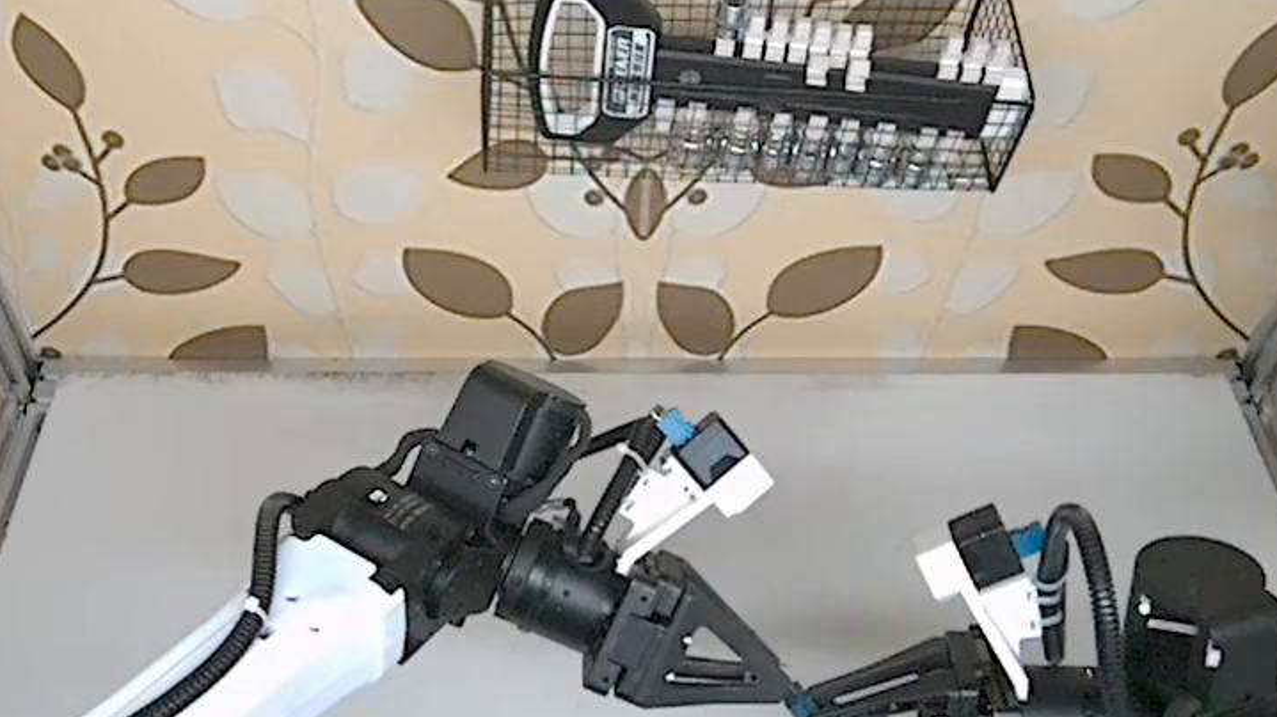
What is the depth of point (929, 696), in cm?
65.7
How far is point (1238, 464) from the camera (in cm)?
117.2
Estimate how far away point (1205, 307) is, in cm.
121.8
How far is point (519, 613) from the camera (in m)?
0.664
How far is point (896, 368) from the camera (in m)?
1.253
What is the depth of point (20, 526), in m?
1.132
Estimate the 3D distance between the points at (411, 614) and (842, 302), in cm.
75.6
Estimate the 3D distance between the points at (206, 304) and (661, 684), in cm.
71.8
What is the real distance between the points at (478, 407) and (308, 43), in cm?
51.2
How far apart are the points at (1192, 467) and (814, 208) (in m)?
0.417
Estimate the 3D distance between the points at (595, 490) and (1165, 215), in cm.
74.1
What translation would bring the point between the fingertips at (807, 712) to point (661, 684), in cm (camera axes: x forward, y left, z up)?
-4.1, 8.1, 2.1
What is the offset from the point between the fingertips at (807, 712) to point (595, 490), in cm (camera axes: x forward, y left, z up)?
-5.0, 11.5, 11.9
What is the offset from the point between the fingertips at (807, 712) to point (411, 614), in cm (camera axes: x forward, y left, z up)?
-12.4, 19.9, 6.3
